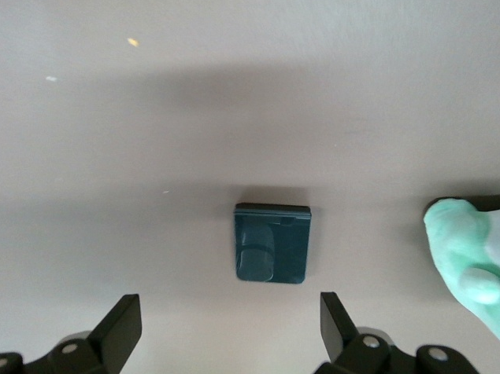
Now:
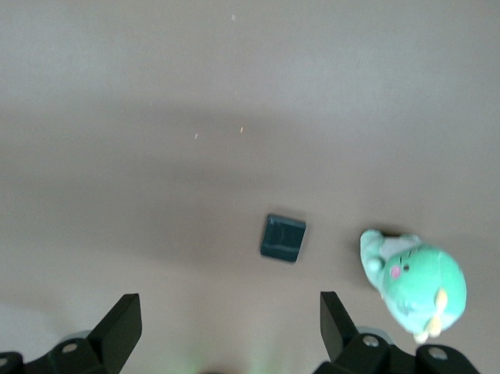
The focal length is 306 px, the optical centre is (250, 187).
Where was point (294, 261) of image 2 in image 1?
[300, 277]
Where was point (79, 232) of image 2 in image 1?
out of view
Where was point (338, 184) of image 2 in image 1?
[363, 116]
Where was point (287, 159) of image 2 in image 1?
[242, 84]
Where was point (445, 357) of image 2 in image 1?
on the gripper
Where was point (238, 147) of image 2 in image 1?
[139, 81]
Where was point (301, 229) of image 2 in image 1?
[303, 220]
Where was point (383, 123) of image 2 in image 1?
out of view
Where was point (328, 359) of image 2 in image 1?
on the gripper
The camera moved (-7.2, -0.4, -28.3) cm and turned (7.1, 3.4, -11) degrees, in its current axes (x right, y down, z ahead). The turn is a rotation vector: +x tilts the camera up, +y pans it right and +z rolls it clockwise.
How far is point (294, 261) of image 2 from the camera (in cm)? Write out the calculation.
Same point in image 1: (300, 277)
Lens distortion: small
Without the rotation = (300, 277) rotated by (-7.1, -3.4, 11) degrees = (261, 326)
Disparity in y = 326 - 261 = 65 px
Pixels from centre = 326 - 187 = 139 px
Depth = (focal length * move down - pixels from centre * move ahead) / disparity = (306 * (-0.4) - 139 * (-28.3)) / 65 = (-122.4 - (-3933.7)) / 65 = 3811.3 / 65 = 58.6 cm
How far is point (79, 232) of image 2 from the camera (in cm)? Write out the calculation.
Same point in image 1: out of view, so can't triangulate
Estimated depth ≈ 63.6 cm
